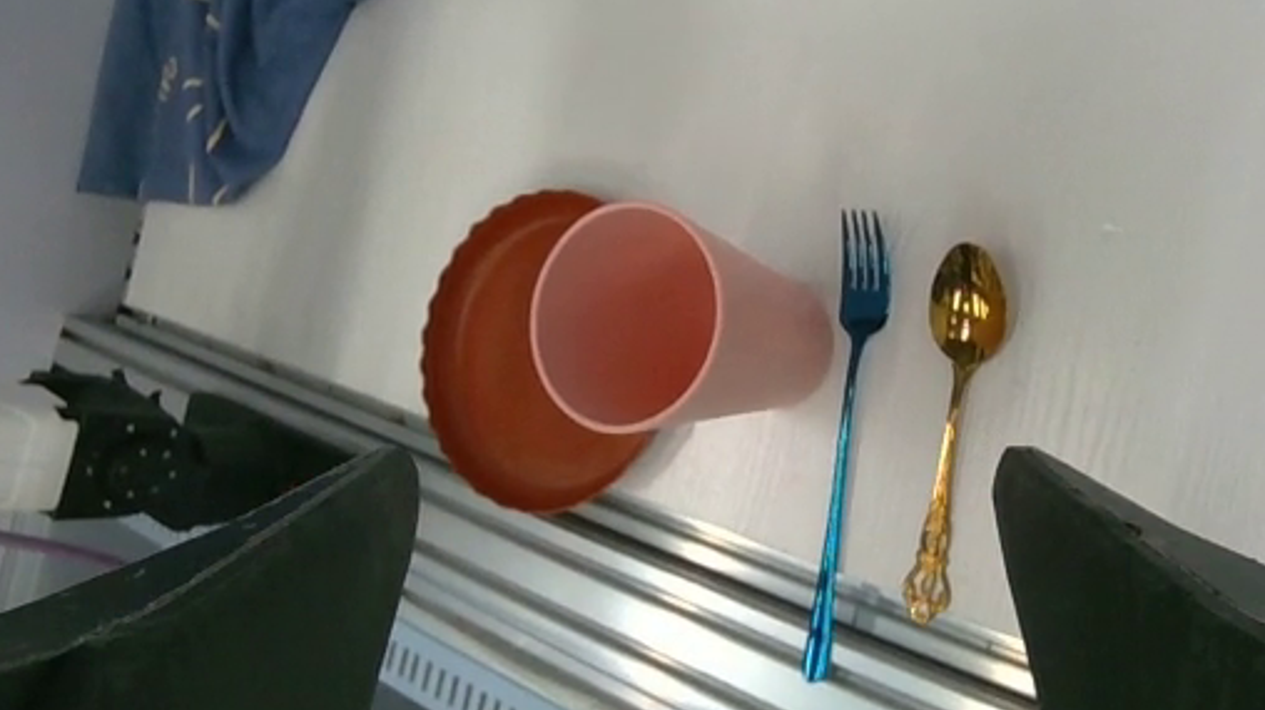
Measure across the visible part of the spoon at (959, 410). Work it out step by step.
Actual size ≈ 15.5 cm
Edges: (942, 611), (974, 246)
Apparent size = √((974 − 942)² + (611 − 246)²) = 366 px
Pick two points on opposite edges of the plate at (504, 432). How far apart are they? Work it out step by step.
Actual size ≈ 17.2 cm
Edges: (493, 209), (557, 511)
Apparent size = √((557 − 493)² + (511 − 209)²) = 309 px
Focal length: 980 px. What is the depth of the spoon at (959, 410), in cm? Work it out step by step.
Distance = focal length × actual size ÷ apparent size = 980 × 15.5 ÷ 366 = 41.5 cm
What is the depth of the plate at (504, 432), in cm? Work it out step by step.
Distance = focal length × actual size ÷ apparent size = 980 × 17.2 ÷ 309 = 54.6 cm
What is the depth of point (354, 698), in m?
0.12
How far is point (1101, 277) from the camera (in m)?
0.40
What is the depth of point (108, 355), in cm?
76.7
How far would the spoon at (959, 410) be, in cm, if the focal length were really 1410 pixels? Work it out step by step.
Distance = focal length × actual size ÷ apparent size = 1410 × 15.5 ÷ 366 = 59.7 cm
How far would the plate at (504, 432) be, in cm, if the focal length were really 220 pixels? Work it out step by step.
Distance = focal length × actual size ÷ apparent size = 220 × 17.2 ÷ 309 = 12.2 cm
